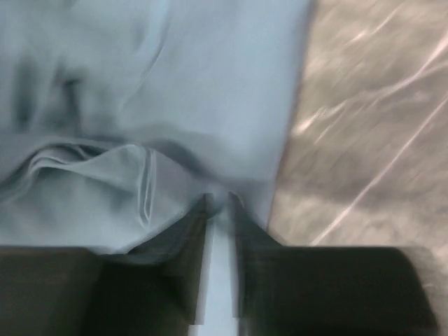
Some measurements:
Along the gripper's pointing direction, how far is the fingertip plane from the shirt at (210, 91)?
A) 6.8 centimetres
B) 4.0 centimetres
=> A
